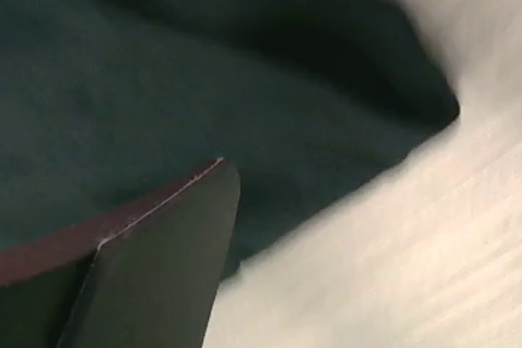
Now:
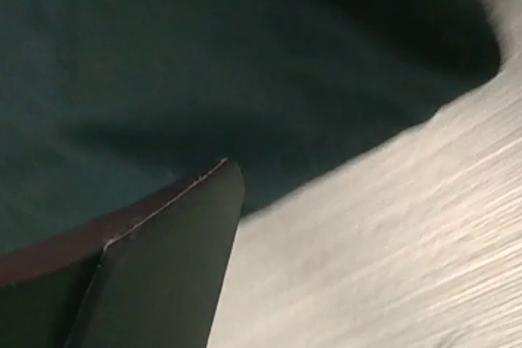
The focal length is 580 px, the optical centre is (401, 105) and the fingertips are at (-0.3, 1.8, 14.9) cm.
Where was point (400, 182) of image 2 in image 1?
[381, 218]
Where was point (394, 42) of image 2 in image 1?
[370, 100]
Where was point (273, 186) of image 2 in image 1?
[273, 228]
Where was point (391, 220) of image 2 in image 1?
[377, 253]
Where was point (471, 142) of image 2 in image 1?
[438, 179]
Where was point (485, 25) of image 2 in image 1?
[444, 84]
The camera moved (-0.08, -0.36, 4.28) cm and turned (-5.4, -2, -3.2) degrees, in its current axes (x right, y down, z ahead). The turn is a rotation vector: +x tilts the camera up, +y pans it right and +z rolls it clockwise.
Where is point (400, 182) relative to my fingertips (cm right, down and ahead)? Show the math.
In image 1: (381, 218)
Lens distortion: small
With the camera's turn undone = (381, 218) rotated by (5.4, 2, 3.2) degrees = (397, 161)
Parallax in y = 161 − 182 = -21 px
Pixels from centre = 161 − 105 = 56 px
Depth = (focal length × move down − pixels from centre × move ahead) ÷ parallax = (580 × (-0.36) − 56 × 4.28) ÷ (-21) = (-208.8 − 239.68) ÷ (-21) = -448.48 ÷ (-21) = 21.4 cm
Right of the camera = (x − centre x) × depth ÷ focal length = (400 − 401) × 21.4 ÷ 580 = 0.0 cm
Down from the camera = (y − centre y) × depth ÷ focal length = (182 − 105) × 21.4 ÷ 580 = 2.8 cm
Offset = (right, down, depth) − fingertips = (0.0, 2.8, 21.4) − (-0.3, 1.8, 14.9) = (0.3, 1.0, 6.5) cm
Between the fingers? no
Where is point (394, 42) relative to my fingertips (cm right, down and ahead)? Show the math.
In image 1: (370, 100)
Lens distortion: small
With the camera's turn undone = (370, 100) rotated by (5.4, 2, 3.2) degrees = (392, 44)
Parallax in x = 392 − 394 = -2 px, too small to triangulate
Depth ≈ 19.1 cm
Right of the camera = (x − centre x) × depth ÷ focal length = (394 − 401) × 19.1 ÷ 580 = -0.2 cm
Down from the camera = (y − centre y) × depth ÷ focal length = (42 − 105) × 19.1 ÷ 580 = -2.1 cm
Offset = (right, down, depth) − fingertips = (-0.2, -2.1, 19.1) − (-0.3, 1.8, 14.9) = (0.1, -3.9, 4.2) cm
Between the fingers? no
